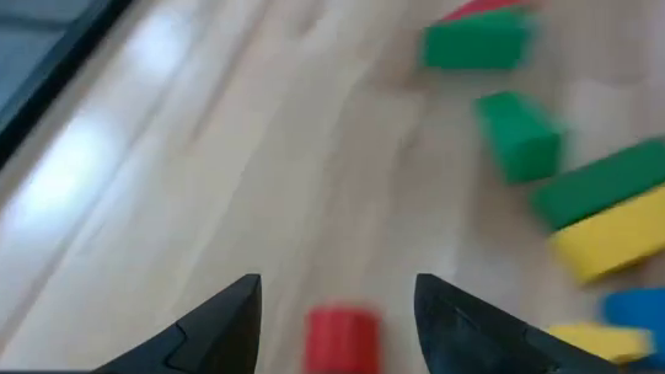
### Would cropping away the right half of this picture keep the yellow bar block located at (x=649, y=223) in view?
No.

### Where should a robot be, right or left of the yellow bar block located at (x=649, y=223), to push it away from the side edge of the picture it's nearest?
Right.

### If the image were cropped to keep only x >= width / 2, would the green bar block located at (x=523, y=134) be cut out?
No.

### If the robot grabbed at the view's centre and missed the green bar block located at (x=523, y=134), which way should the next attempt move, right or left?
Right.

